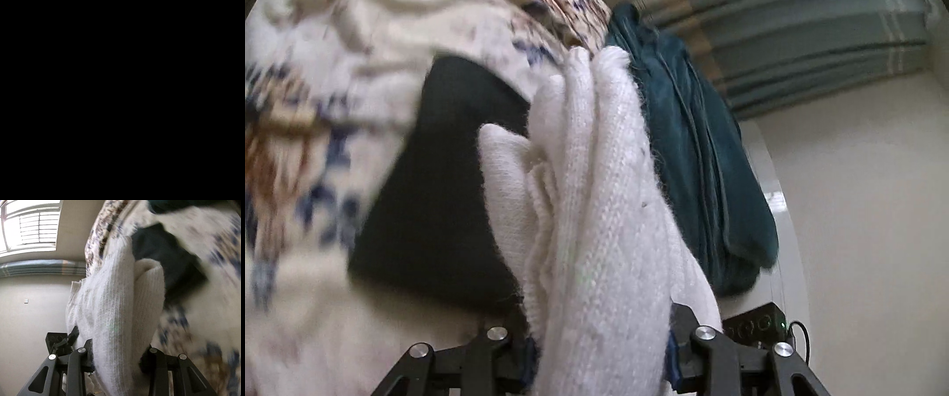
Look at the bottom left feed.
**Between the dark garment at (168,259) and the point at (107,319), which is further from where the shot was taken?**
The dark garment at (168,259) lies farther out.

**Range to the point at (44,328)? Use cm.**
111.4 cm, roughly.

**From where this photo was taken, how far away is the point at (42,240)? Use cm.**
I'd estimate 105.4 cm.

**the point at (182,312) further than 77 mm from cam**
Yes.

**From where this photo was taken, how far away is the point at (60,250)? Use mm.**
The depth is 1306 mm.

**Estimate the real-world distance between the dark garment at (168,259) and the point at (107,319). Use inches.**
Close to 4.9 in.

